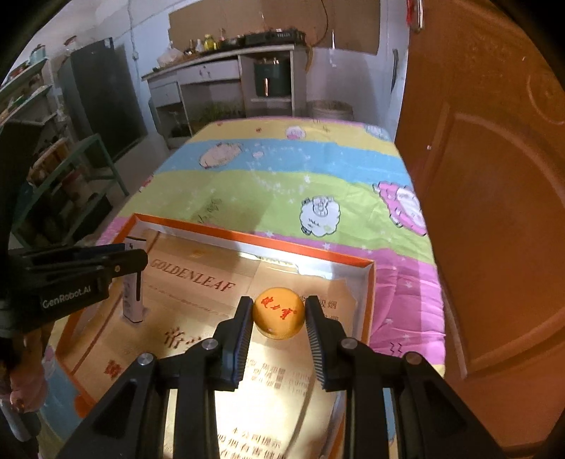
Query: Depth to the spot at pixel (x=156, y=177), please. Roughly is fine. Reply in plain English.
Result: The spot at pixel (x=156, y=177) lies at roughly 37 centimeters from the camera.
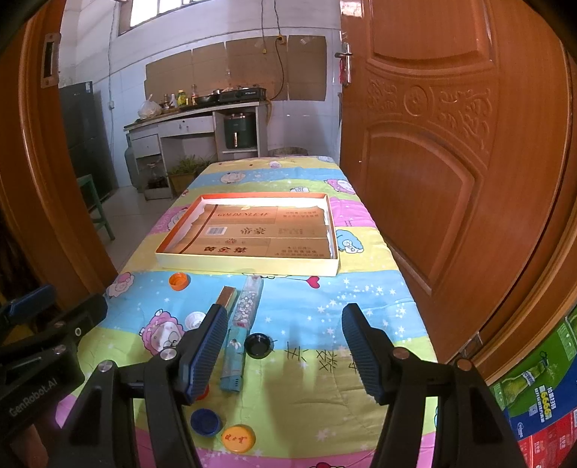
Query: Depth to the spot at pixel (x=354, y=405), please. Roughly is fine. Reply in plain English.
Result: The spot at pixel (x=354, y=405) lies at roughly 18 centimeters from the camera.
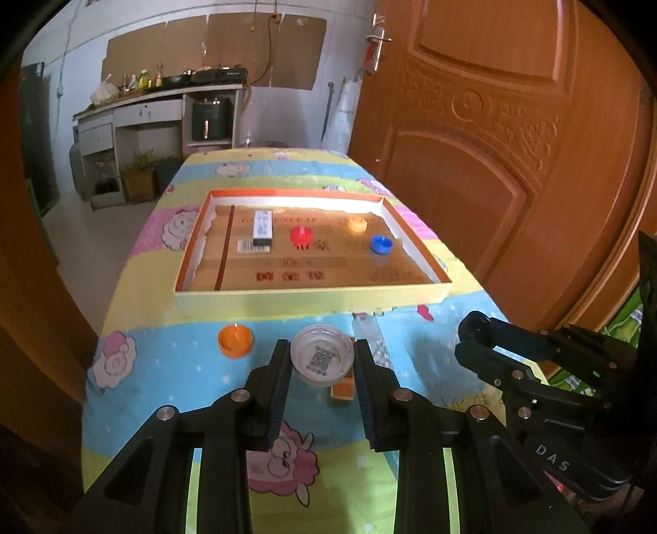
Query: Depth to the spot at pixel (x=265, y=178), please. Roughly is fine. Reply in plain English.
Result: The spot at pixel (x=265, y=178) lies at roughly 50 centimeters from the camera.
